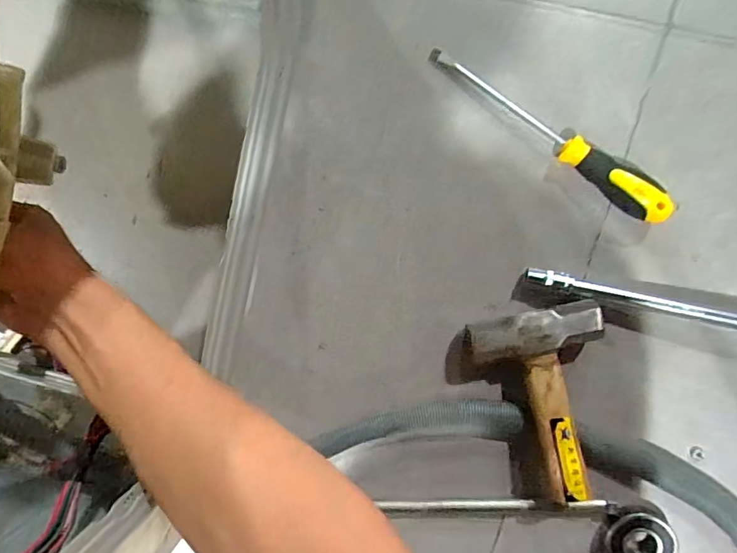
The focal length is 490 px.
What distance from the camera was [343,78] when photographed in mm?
471

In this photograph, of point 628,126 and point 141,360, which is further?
point 628,126

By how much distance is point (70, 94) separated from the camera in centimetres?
49.1

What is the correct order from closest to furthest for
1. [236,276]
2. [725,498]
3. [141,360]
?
[141,360]
[236,276]
[725,498]

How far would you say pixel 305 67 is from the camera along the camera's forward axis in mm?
472

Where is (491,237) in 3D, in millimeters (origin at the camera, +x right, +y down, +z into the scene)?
(115, -37, 468)

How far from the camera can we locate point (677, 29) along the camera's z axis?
0.438 m

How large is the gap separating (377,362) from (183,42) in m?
0.370

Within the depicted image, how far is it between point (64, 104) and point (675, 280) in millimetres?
625

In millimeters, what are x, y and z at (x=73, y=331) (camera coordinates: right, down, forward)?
(-179, 34, 282)

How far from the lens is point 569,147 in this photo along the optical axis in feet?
1.443

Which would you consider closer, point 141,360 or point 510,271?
point 141,360

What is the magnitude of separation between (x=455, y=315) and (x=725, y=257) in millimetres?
239

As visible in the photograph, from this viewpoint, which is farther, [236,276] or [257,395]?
[257,395]

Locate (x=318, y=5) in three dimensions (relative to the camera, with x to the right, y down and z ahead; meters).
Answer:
(-0.049, -0.261, 0.467)

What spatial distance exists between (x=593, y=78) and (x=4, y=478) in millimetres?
691

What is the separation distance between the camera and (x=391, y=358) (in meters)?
0.481

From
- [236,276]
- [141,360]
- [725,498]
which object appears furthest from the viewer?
[725,498]

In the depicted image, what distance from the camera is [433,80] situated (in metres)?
0.460

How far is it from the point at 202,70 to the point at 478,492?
49.6cm

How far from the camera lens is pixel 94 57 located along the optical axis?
0.483 meters

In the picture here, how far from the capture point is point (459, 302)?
470mm

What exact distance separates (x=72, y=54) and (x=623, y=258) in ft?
1.901
